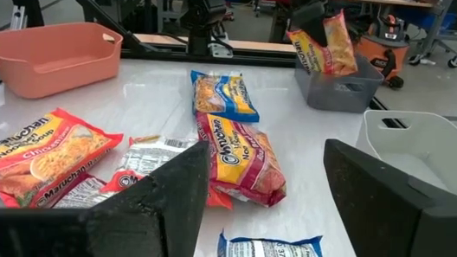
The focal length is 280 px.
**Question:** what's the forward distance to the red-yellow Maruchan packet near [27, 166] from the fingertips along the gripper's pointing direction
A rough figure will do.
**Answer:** 17 cm.

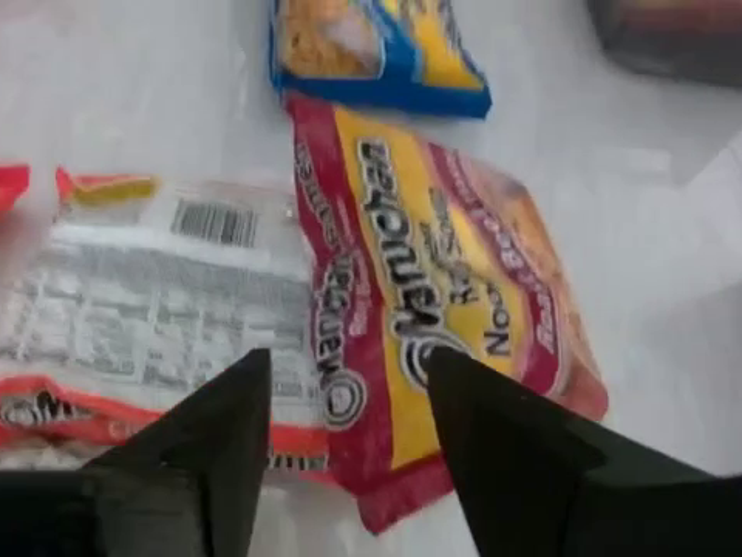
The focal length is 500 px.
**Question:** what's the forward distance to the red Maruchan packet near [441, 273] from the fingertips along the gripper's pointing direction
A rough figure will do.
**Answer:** 5 cm.

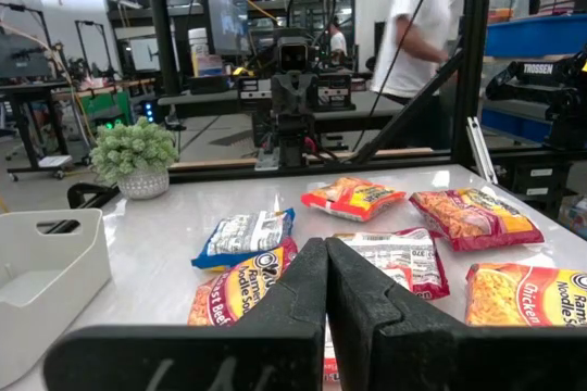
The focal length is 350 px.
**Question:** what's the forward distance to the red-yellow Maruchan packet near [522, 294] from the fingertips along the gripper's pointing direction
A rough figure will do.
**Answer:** 16 cm.

